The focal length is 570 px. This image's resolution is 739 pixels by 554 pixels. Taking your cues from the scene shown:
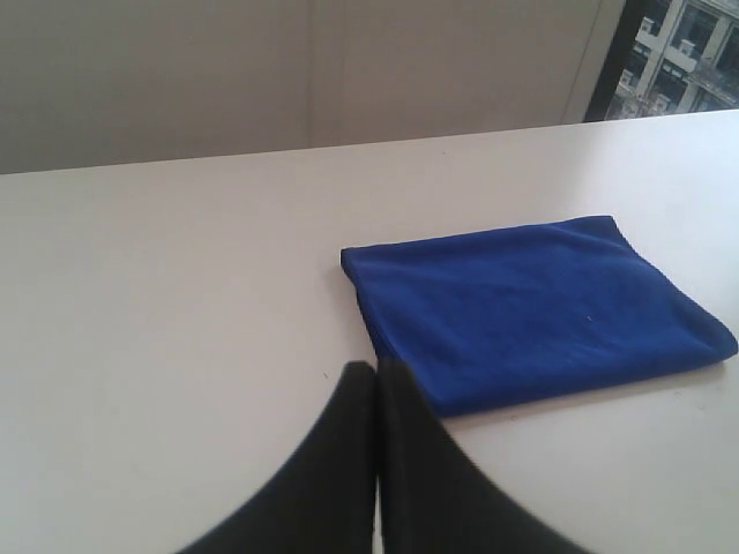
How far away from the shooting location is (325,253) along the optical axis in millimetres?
560

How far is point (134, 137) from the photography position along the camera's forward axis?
34.28 inches

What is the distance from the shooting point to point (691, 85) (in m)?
2.187

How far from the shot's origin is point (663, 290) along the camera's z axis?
20.94 inches

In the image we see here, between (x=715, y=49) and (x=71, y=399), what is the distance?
7.853 ft

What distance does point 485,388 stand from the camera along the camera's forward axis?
1.391 ft

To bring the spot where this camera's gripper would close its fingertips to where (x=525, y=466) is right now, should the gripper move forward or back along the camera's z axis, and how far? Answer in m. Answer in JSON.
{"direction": "forward", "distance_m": 0.269}

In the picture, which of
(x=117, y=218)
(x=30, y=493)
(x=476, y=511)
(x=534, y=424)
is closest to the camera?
(x=476, y=511)

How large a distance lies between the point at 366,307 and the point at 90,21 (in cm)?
57.3

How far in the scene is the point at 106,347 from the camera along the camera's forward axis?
445mm

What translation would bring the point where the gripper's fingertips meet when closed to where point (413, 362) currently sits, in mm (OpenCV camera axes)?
(34, 55, 322)

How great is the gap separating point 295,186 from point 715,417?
1.500 ft

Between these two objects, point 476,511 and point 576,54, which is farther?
point 576,54

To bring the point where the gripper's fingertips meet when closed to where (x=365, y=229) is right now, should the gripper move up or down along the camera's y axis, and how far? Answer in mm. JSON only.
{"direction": "up", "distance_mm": 55}

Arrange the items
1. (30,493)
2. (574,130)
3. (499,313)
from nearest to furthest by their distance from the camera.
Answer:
(30,493) < (499,313) < (574,130)

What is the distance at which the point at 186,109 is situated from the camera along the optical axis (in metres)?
0.872

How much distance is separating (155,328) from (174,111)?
0.503 metres

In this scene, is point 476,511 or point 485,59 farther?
point 485,59

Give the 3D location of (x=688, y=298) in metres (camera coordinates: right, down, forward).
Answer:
(0.294, 0.043, 0.525)

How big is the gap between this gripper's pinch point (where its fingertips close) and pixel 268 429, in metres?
0.305

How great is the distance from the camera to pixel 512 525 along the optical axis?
0.064 metres

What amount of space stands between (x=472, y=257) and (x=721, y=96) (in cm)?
201.1

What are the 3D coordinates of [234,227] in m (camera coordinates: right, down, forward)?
(-0.135, -0.024, 0.581)

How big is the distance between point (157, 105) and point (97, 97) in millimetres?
80

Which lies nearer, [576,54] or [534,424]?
[534,424]

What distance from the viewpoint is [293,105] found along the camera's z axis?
93.2cm

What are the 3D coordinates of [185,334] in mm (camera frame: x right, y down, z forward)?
(-148, 67, 464)
